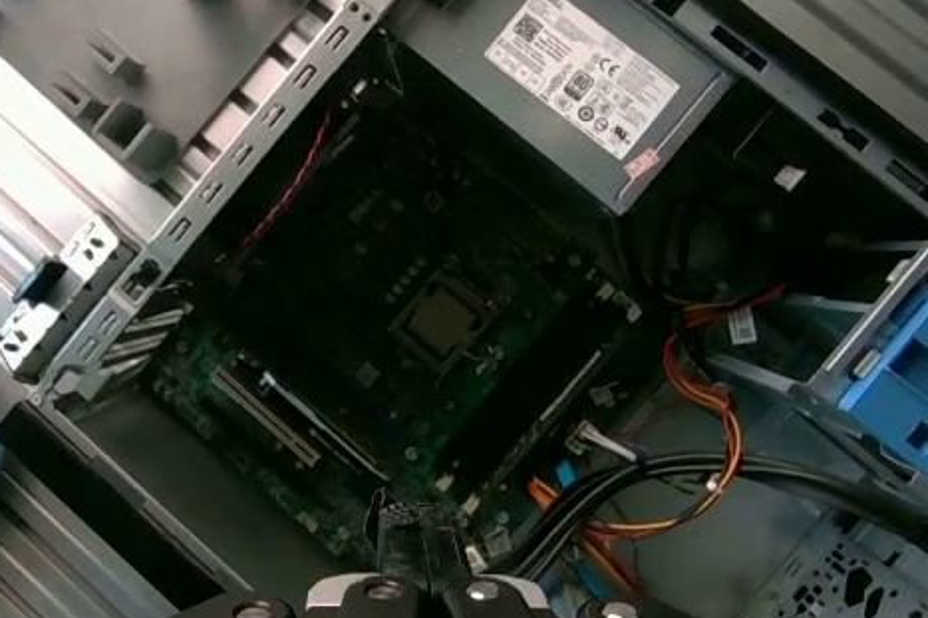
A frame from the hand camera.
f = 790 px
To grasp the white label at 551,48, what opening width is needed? 4.2 centimetres.
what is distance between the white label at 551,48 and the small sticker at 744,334 20.9 centimetres.
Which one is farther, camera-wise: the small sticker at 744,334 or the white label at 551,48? The small sticker.
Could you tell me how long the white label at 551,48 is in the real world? 7.6 centimetres.
